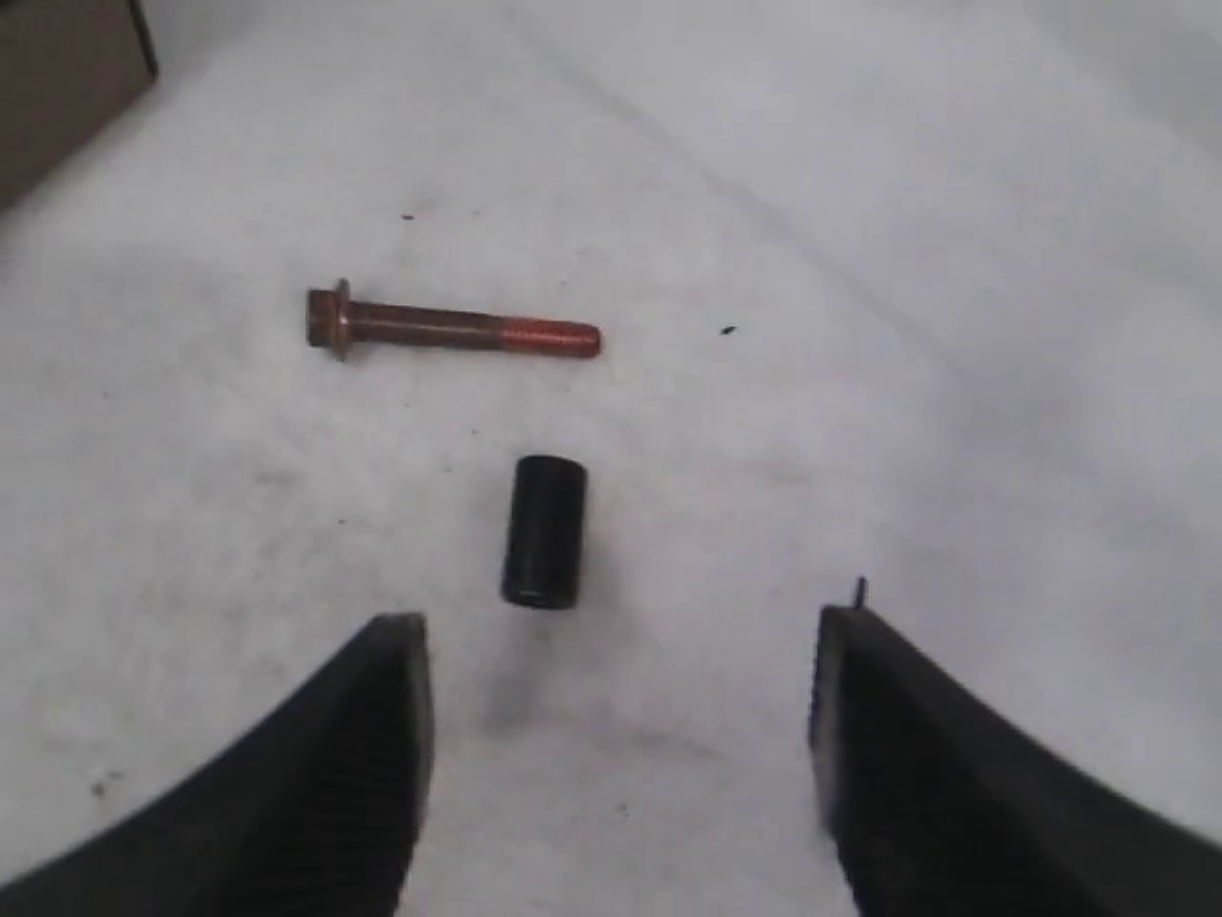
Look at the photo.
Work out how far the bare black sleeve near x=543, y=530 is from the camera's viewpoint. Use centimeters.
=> About 22 centimeters
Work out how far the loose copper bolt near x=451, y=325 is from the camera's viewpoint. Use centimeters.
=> About 23 centimeters
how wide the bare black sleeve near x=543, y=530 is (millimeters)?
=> About 18 millimeters
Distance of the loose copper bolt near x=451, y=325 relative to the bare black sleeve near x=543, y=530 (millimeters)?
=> About 58 millimeters
